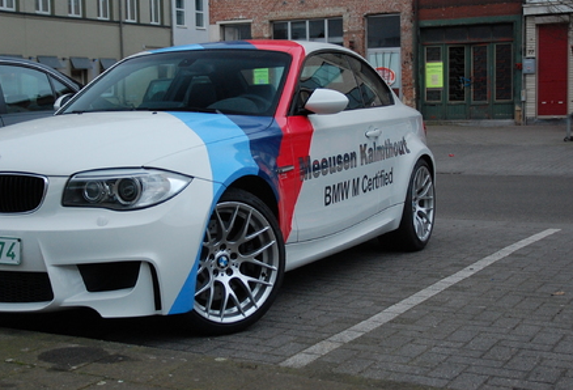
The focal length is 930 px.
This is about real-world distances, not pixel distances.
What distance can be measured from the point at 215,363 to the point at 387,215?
3.09m

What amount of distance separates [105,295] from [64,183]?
0.57 metres

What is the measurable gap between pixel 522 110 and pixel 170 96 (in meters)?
24.2

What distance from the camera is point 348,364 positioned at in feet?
14.2

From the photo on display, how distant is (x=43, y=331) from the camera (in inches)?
195

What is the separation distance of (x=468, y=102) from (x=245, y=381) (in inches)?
1049

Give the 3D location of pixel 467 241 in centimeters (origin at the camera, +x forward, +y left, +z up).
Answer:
(809, -157, -40)

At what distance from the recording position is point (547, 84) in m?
28.2

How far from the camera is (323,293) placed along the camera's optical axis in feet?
19.6

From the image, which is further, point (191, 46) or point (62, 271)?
point (191, 46)

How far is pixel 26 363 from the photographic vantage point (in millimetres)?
3984

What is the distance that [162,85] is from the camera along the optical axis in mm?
5941

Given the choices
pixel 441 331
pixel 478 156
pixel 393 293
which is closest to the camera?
pixel 441 331

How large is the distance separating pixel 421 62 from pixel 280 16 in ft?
18.5

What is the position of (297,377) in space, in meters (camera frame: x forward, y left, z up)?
(3.82, -0.04, -0.75)

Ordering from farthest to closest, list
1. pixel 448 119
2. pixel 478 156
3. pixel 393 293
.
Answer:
pixel 448 119 → pixel 478 156 → pixel 393 293

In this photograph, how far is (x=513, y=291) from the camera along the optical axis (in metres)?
5.94

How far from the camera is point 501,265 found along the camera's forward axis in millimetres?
6869

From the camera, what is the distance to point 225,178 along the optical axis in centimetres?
473

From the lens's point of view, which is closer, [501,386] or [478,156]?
[501,386]

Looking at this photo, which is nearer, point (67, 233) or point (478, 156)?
point (67, 233)

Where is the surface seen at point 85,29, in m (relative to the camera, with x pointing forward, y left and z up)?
(42.34, 9.26, 7.63)

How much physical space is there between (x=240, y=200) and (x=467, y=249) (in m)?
3.34
